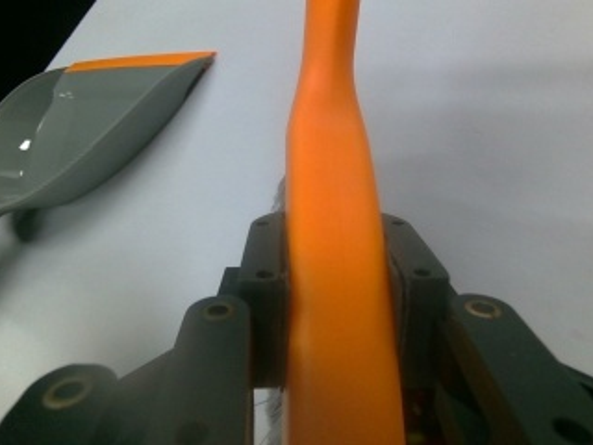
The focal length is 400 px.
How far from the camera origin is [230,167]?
0.203m

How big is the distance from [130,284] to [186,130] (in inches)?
3.71

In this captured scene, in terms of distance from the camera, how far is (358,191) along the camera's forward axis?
0.269 ft

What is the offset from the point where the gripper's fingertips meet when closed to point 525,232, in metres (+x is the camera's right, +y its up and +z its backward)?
(0.064, 0.003, -0.014)

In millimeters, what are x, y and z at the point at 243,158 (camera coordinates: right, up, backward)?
(-26, 32, -202)

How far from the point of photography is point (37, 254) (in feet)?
0.812

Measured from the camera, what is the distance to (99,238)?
0.227 metres

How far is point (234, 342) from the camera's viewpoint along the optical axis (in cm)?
6.1

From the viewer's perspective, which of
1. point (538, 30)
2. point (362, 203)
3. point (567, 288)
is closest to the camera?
point (362, 203)

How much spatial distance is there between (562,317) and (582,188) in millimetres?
42

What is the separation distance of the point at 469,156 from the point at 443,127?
0.018 metres

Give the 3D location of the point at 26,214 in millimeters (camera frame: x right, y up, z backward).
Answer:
(-187, 6, -275)

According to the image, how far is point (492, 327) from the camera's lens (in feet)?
0.210

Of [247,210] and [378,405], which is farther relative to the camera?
[247,210]

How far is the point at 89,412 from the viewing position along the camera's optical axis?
53 millimetres

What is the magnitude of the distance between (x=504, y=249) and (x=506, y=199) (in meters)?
0.018

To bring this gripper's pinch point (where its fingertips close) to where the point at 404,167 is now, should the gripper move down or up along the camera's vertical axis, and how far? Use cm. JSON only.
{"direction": "up", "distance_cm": 2.8}

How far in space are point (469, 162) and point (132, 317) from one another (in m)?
0.160

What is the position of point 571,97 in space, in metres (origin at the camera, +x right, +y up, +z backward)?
(0.095, 0.043, -0.140)

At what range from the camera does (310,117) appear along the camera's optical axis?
8.8 centimetres

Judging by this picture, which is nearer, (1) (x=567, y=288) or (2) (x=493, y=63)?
(1) (x=567, y=288)

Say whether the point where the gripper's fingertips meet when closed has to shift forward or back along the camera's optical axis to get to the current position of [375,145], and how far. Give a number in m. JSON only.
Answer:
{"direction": "forward", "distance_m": 0.056}

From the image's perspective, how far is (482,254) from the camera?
0.426 feet

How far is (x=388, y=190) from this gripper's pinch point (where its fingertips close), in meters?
0.055

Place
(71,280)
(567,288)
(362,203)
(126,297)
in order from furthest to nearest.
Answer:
(71,280) > (126,297) > (567,288) > (362,203)

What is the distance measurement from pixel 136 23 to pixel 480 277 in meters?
0.345

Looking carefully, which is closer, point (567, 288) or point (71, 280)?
point (567, 288)
